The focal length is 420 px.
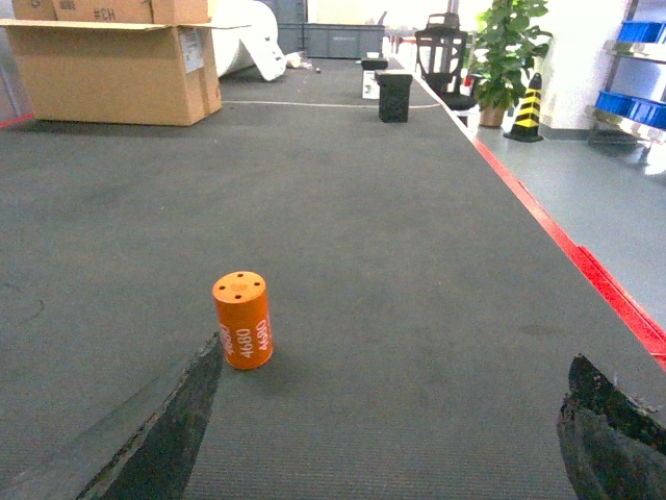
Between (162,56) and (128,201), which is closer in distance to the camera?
(128,201)

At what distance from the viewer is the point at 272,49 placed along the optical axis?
6.247 feet

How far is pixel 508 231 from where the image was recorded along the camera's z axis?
0.65 m

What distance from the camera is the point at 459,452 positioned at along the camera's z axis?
1.043ft

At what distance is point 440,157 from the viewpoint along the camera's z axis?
963 mm

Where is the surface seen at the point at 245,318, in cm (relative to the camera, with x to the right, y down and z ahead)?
(-8.0, 5.0, 35.2)

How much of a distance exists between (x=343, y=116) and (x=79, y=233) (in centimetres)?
89.4

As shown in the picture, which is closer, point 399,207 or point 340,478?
point 340,478

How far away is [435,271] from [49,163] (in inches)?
32.87

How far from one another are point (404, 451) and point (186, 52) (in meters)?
1.12

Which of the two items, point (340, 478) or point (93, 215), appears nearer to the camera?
point (340, 478)

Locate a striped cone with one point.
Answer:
[530, 107]

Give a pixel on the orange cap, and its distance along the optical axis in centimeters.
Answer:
(241, 320), 35.1 centimeters

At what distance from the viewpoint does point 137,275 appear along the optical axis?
51.3 centimetres

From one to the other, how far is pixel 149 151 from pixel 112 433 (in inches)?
39.49

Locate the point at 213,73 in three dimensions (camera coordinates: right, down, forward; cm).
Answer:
(-38.7, -56.6, 127.0)

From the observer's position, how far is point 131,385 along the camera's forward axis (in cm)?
36.4

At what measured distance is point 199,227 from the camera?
631 millimetres

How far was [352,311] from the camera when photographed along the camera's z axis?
1.505ft
